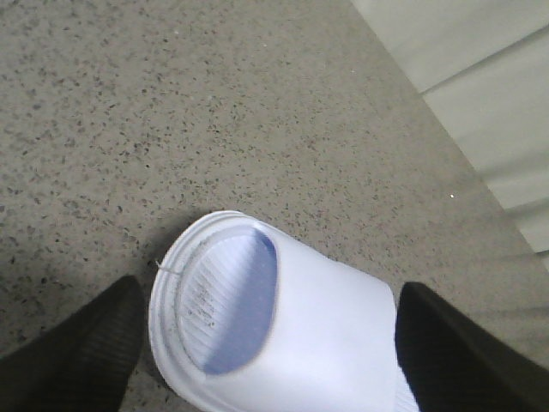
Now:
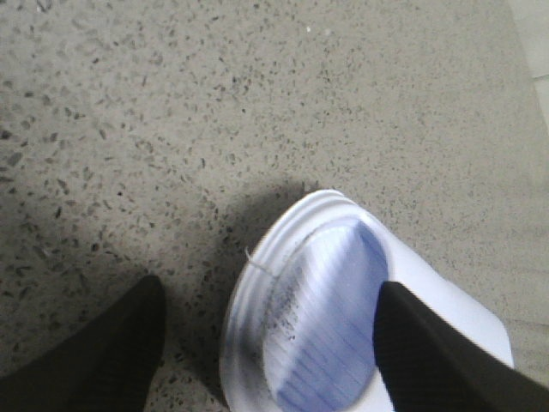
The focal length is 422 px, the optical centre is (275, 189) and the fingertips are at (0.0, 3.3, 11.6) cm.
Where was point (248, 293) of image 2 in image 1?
[160, 289]
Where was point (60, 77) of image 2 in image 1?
[1, 168]
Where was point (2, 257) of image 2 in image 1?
out of view
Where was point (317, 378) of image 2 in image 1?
[235, 351]
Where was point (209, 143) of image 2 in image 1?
[123, 194]
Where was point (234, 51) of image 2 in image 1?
[132, 126]
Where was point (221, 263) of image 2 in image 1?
[148, 280]
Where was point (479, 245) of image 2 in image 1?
[394, 238]
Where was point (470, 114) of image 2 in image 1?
[359, 134]
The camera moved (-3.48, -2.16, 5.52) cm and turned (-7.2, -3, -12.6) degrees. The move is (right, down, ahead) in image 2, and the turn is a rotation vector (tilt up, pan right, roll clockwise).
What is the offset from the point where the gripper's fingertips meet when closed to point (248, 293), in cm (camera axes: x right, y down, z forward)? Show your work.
Match in image 1: (160, 289)
Lens distortion: small
With the camera's turn undone = (160, 289) rotated by (7.2, 3, 12.6) degrees = (172, 210)
Shift in y = 210 - 293 = -83 px
Pixels from centre = 210 - 189 = 21 px
Depth = (focal length × move down - pixels from centre × move ahead) / shift = (422 × (-2.16) - 21 × 5.52) / (-83) = (-911.52 - 115.92) / (-83) = -1027.44 / (-83) = 12.4 cm
Right of the camera = (x - centre x) × depth / focal length = (248 - 275) × 12.4 / 422 = -0.8 cm
Down from the camera = (y - centre y) × depth / focal length = (293 - 189) × 12.4 / 422 = 3.1 cm
Offset = (right, down, depth) - fingertips = (-0.8, 3.1, 12.4) - (0.0, 3.3, 11.6) = (-0.8, -0.2, 0.8) cm
Would the fingertips close on that exact spot? maybe
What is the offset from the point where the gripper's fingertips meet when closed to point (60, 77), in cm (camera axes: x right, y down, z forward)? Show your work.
Match in image 1: (1, 168)
Lens distortion: small, but there's too little parallax to triangulate reliably
Estimated depth ≈ 11.5 cm
Right of the camera = (x - centre x) × depth / focal length = (60 - 275) × 11.5 / 422 = -5.9 cm
Down from the camera = (y - centre y) × depth / focal length = (77 - 189) × 11.5 / 422 = -3.1 cm
Offset = (right, down, depth) - fingertips = (-5.9, -3.1, 11.5) - (0.0, 3.3, 11.6) = (-5.9, -6.4, -0.1) cm
Would the fingertips close on that exact spot? no
